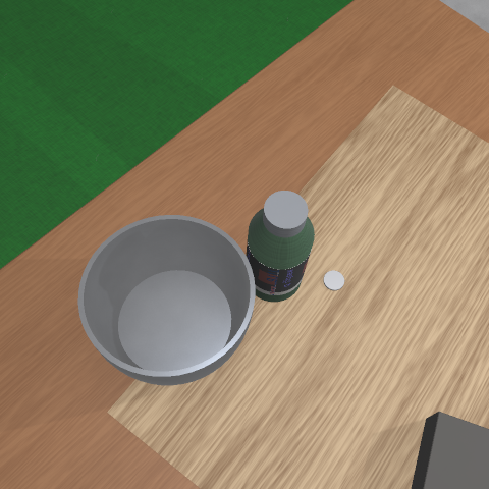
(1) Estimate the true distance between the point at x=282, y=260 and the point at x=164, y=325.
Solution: 0.118 m
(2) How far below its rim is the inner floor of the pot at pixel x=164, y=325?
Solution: 0.065 m
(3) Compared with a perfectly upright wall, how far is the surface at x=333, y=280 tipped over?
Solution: 90 deg
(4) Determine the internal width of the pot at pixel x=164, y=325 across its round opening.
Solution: 0.113 m
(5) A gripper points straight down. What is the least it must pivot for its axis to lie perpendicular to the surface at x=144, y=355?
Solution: 0 deg
